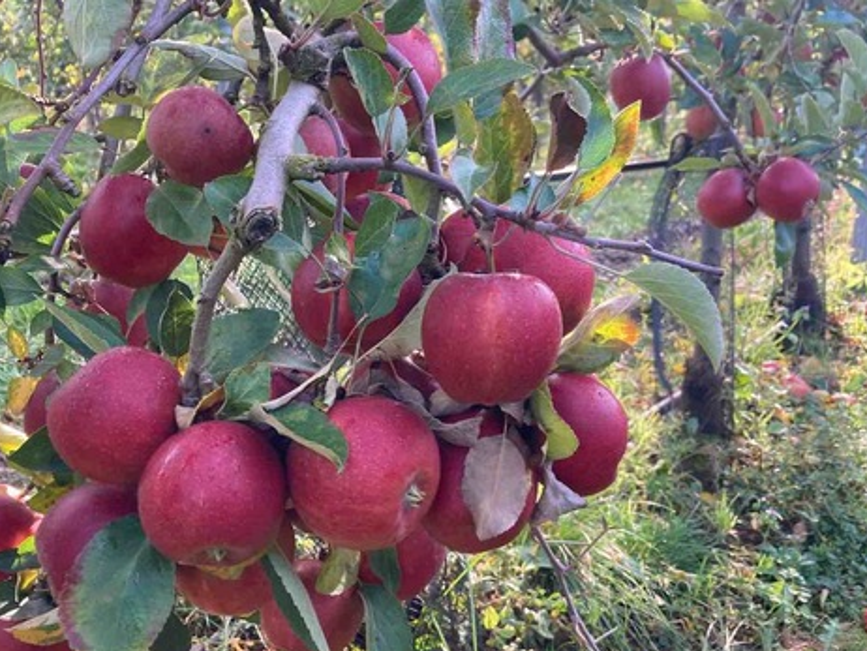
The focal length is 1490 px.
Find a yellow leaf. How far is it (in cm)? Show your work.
Position in the image: (612, 160)
Edges: (575, 205), (640, 105)
Size in pixels = √((640 - 575)² + (205 - 105)²) = 119 px
Physical size ≈ 6.6 cm
Distance from the camera = focal length · physical size / size in pixels = 1490 · 6.6 / 119 = 82.6 cm
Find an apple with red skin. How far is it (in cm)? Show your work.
Position in the image: (368, 475)
Edges: (319, 535), (417, 415)
Size in pixels = √((417 - 319)² + (535 - 415)²) = 155 px
Physical size ≈ 7.6 cm
Distance from the camera = focal length · physical size / size in pixels = 1490 · 7.6 / 155 = 73.1 cm
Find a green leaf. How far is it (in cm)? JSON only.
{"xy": [295, 601], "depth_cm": 74.7}
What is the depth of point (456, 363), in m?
0.74
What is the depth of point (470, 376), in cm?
74.3
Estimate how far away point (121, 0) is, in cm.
89.0
